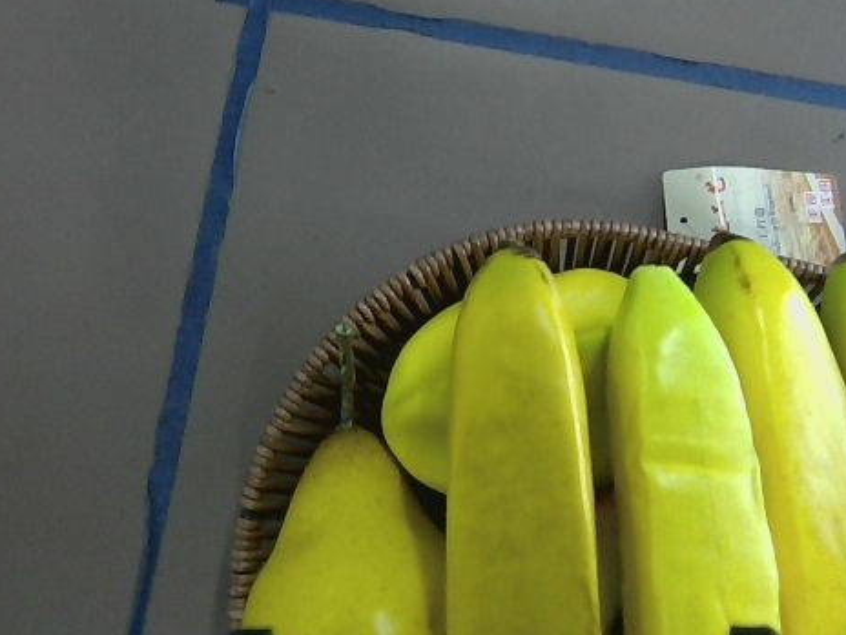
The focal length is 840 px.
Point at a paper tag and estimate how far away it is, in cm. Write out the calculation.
Position in the image: (784, 208)
Edge pixels: (665, 205), (843, 220)
Apparent span = √((843 - 665)² + (220 - 205)²) = 179 px
Real span ≈ 7.3 cm
Distance = focal length × real span / apparent span = 840 × 7.3 / 179 = 34.3 cm
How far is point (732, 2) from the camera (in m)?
0.352
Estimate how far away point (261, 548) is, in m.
0.267
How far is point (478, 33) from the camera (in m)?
0.342
